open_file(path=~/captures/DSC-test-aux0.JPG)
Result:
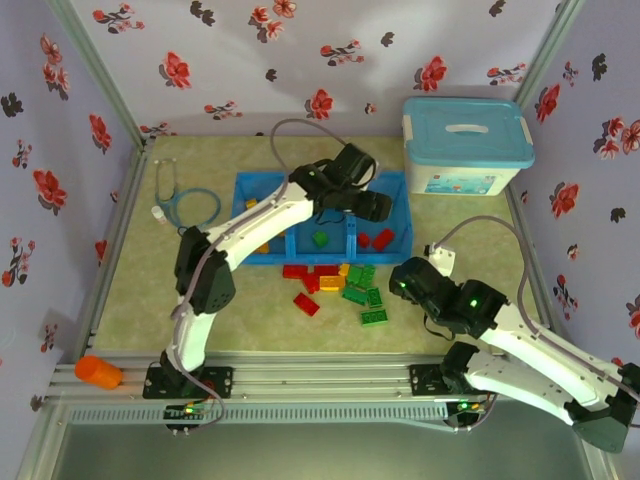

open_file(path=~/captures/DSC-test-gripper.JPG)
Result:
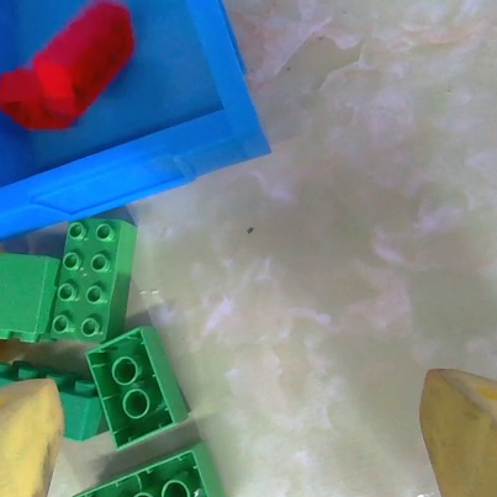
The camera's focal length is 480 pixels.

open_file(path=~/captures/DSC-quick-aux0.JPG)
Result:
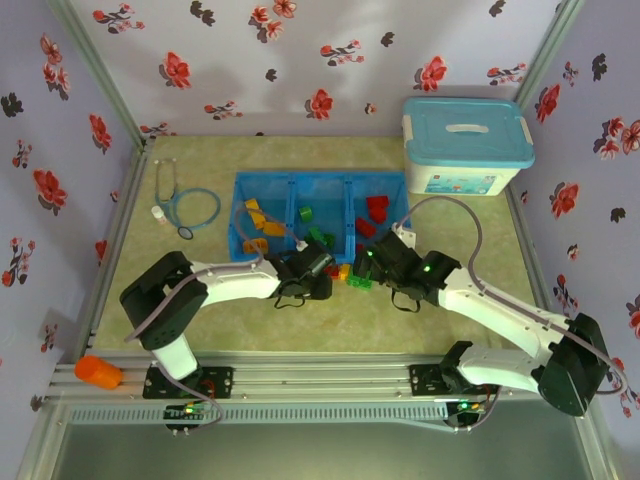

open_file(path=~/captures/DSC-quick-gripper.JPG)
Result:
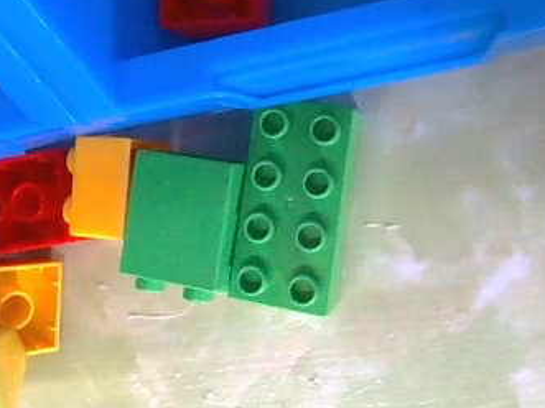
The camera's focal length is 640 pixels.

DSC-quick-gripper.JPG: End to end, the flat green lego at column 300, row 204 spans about 6 cm.
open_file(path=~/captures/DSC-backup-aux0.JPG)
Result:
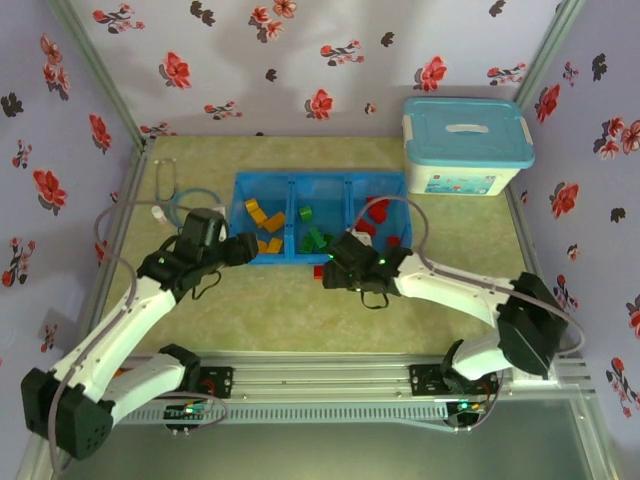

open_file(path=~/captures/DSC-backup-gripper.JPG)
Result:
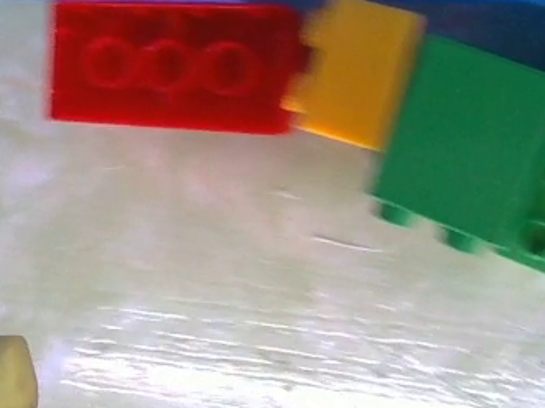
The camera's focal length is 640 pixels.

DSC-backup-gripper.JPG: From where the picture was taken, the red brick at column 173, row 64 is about 16 cm away.
